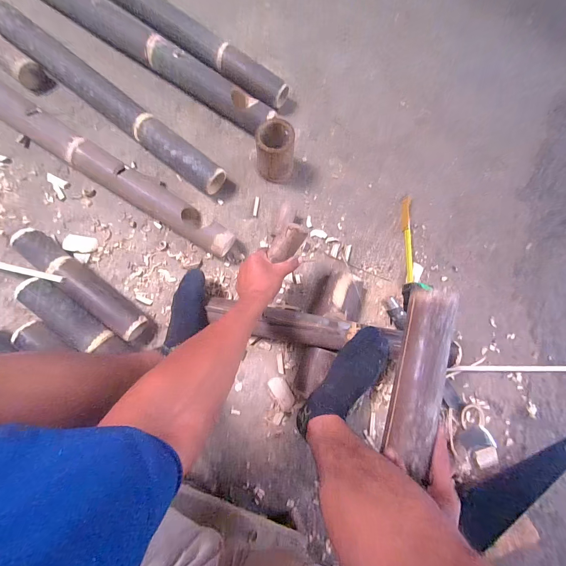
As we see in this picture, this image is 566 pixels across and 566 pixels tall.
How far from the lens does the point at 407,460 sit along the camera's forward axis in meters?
0.395

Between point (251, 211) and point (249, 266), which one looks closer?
point (249, 266)

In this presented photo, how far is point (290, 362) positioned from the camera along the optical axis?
620 mm

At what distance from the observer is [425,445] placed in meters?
0.400

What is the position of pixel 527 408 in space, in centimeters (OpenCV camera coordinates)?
(57.9, 29.9, 66.3)

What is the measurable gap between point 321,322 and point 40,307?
0.542 m

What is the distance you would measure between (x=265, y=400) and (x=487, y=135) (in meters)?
0.952

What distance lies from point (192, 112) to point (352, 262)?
0.560m

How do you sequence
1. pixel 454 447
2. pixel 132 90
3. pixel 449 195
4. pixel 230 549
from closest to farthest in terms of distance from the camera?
pixel 230 549
pixel 454 447
pixel 132 90
pixel 449 195

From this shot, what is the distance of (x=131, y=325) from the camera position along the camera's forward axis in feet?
1.792

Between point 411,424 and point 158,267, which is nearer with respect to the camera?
point 411,424

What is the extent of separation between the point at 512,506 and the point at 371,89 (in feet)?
3.394

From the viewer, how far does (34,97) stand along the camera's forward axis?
2.173 ft

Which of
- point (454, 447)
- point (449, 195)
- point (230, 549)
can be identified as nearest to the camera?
point (230, 549)

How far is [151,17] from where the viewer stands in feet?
2.228

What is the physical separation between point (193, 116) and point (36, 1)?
493 millimetres

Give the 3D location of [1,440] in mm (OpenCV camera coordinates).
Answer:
(-190, 106, 188)

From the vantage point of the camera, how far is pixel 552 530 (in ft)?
2.004

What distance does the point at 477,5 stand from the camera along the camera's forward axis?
0.886m

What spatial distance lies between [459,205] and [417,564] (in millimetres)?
804

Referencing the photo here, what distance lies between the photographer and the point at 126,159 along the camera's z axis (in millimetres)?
664

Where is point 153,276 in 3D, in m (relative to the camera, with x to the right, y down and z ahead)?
(-0.288, -0.014, 0.622)

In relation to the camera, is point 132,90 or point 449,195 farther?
point 449,195
